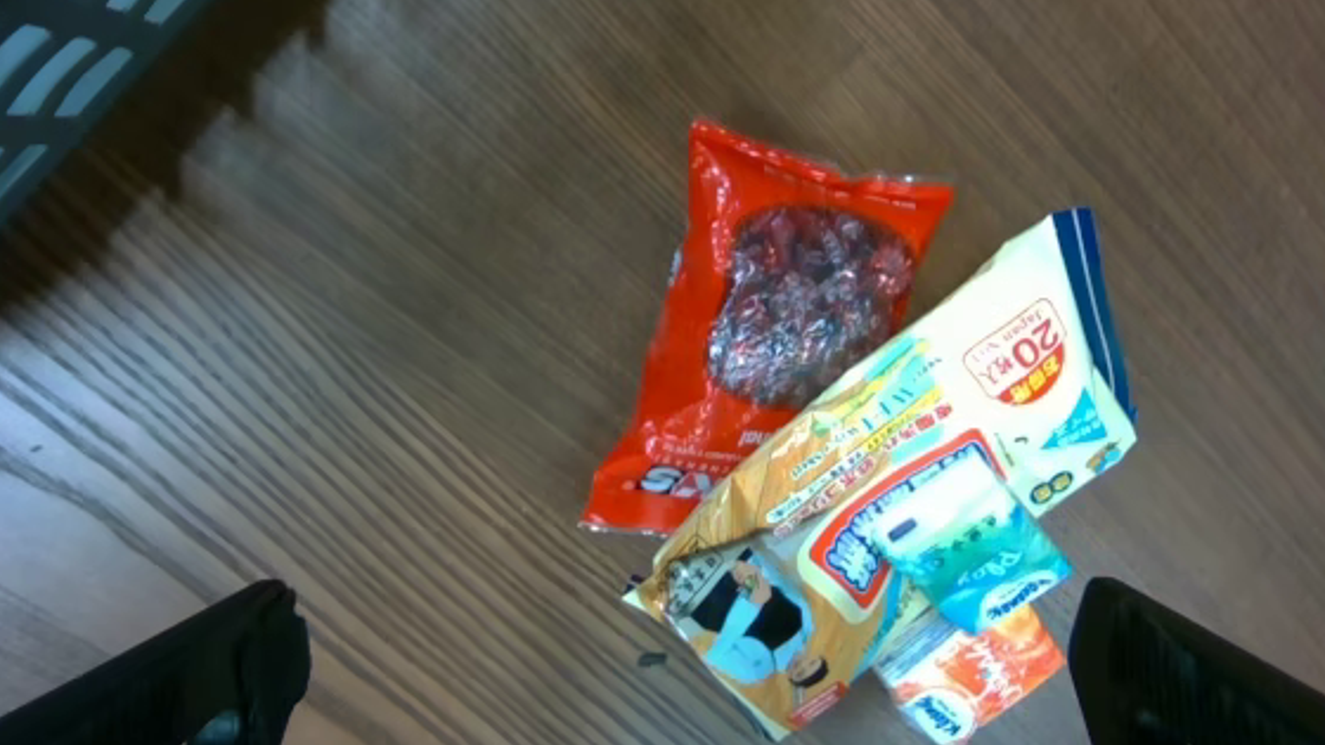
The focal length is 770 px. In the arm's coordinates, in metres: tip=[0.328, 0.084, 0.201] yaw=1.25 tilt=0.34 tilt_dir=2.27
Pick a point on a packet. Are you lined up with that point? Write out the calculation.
Packet: pixel (997, 386)
Where the gripper would land: (587, 346)
Gap right in the image ≈ 0.147 m
Gap up in the image ≈ -0.009 m
Image right, in the arm's axes = (cos(yaw), sin(yaw)) = (cos(1.25), sin(1.25)) = (0.315, 0.949)
Image up, in the arm's axes = (-sin(yaw), cos(yaw)) = (-0.949, 0.315)
Move = gap right × image right + gap up × image up = 0.147 × (0.315, 0.949) + (-0.009) × (-0.949, 0.315) = (0.055, 0.137) m
Goal = tip + move = (0.328, 0.084) + (0.055, 0.137) = (0.383, 0.221) m
Distance to move = √(0.055² + 0.137²) = 0.148 m
Lined up (within 0.02 m)? 0.148 ≥ 0.02, so no
